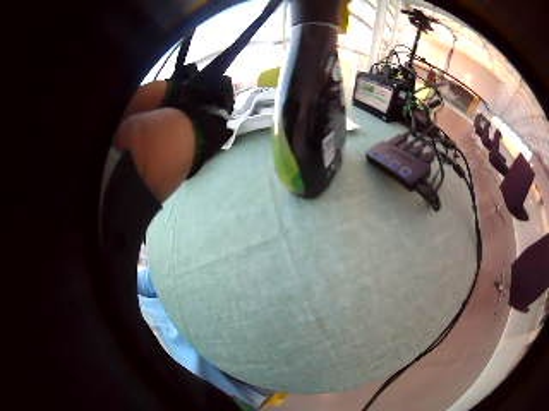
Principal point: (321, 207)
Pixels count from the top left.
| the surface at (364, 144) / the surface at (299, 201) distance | 0.123 m |
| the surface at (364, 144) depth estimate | 0.185 m |
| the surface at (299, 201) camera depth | 0.163 m |
